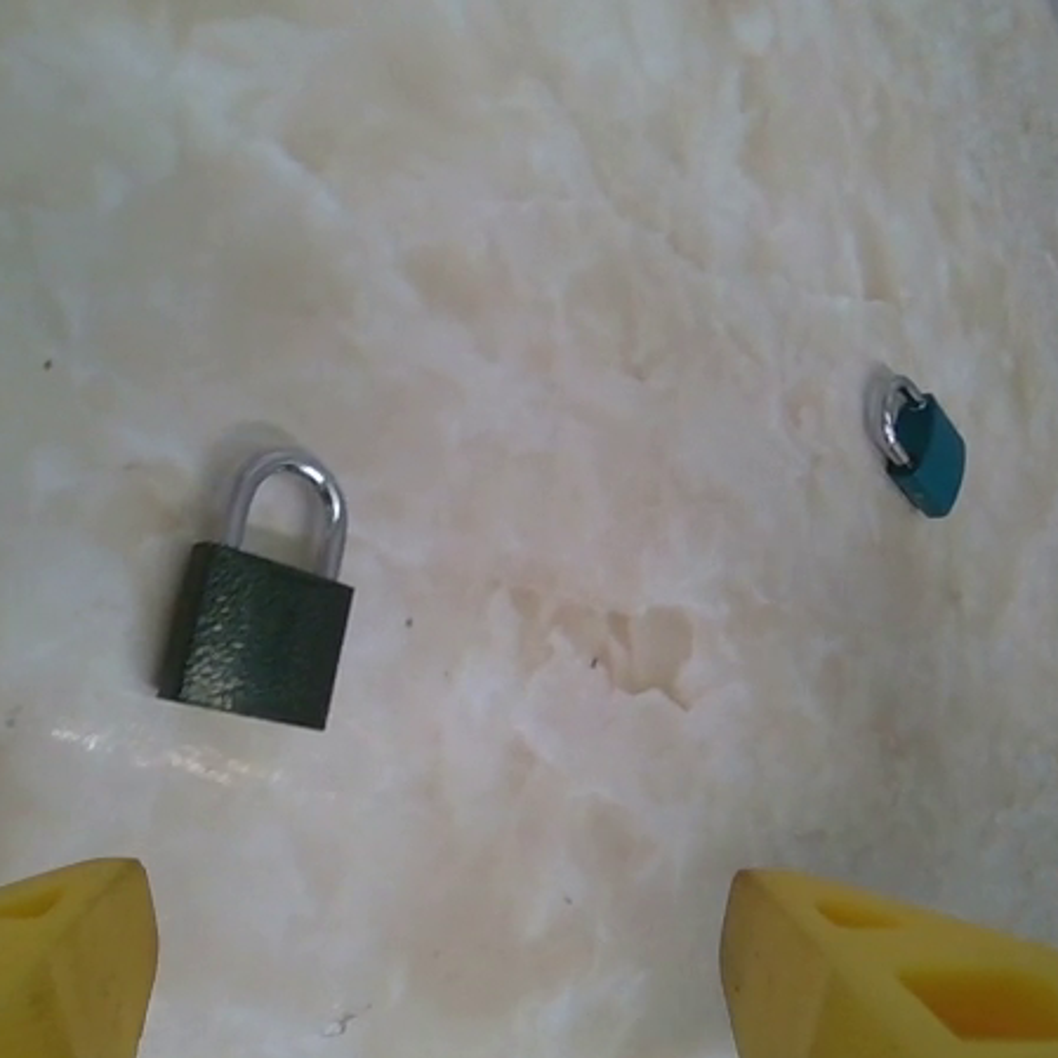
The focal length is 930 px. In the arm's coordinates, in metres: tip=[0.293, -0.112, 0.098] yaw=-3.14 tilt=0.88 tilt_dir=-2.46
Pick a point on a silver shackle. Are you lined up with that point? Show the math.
Silver shackle: pixel (335, 526)
Going straight down, the gripper lands at: (95, 792)
Offset right in the image ≈ 0.044 m
Offset up in the image ≈ 0.048 m
Image right, in the arm's axes = (cos(yaw), sin(yaw)) = (cos(-3.14), sin(-3.14)) = (-1.000, -0.002)
Image up, in the arm's axes = (-sin(yaw), cos(yaw)) = (0.002, -1.000)
Move = offset right × image right + offset up × image up = 0.044 × (-1.000, -0.002) + 0.048 × (0.002, -1.000) = (-0.044, -0.048) m
Goal = tip + move = (0.293, -0.112) + (-0.044, -0.048) = (0.249, -0.160) m
Length of the move = √((-0.044)² + (-0.048)²) = 0.065 m
Lined up (within 0.02 m)? 0.065 ≥ 0.02, so no
